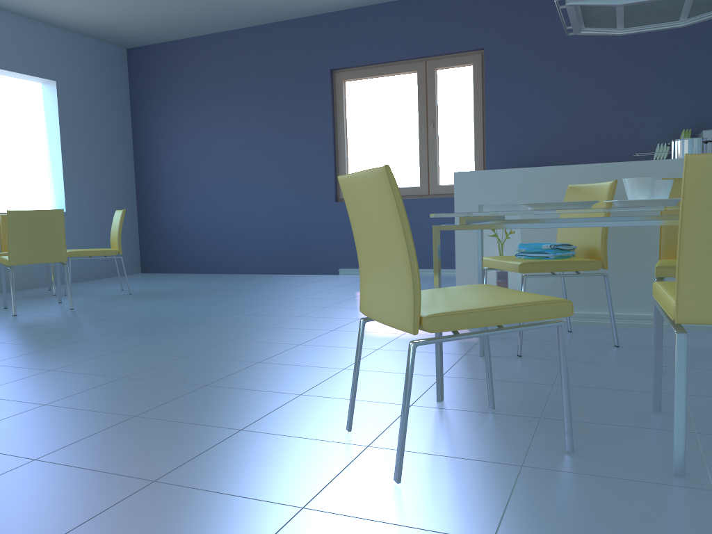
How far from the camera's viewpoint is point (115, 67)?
6.69m

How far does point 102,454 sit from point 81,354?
1369 millimetres

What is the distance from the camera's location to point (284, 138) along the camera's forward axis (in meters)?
6.15

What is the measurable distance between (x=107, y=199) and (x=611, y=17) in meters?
5.25

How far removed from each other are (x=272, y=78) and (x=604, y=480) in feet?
18.1

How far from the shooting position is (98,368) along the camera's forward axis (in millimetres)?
2531

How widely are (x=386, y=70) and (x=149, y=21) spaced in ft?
7.65

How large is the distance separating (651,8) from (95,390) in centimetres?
309

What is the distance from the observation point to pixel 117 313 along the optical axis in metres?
4.05

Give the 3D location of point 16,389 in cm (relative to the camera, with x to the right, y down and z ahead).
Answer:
(-124, 45, 225)

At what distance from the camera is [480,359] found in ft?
8.11

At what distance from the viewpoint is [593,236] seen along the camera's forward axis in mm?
2611

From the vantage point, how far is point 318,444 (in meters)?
1.61

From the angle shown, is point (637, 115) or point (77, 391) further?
point (637, 115)

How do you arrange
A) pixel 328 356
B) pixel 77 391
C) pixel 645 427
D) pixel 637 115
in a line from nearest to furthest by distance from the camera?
1. pixel 645 427
2. pixel 77 391
3. pixel 328 356
4. pixel 637 115

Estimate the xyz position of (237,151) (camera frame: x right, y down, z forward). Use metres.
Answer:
(-1.23, -1.20, 6.39)

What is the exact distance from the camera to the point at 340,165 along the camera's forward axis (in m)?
5.98

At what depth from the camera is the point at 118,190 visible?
22.1ft

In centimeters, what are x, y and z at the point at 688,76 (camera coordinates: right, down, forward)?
(255, -146, 472)

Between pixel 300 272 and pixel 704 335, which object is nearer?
pixel 704 335

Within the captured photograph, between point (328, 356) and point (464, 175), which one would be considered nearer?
point (328, 356)

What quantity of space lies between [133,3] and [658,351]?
5.29m

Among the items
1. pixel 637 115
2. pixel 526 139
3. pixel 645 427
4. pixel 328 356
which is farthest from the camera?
pixel 526 139
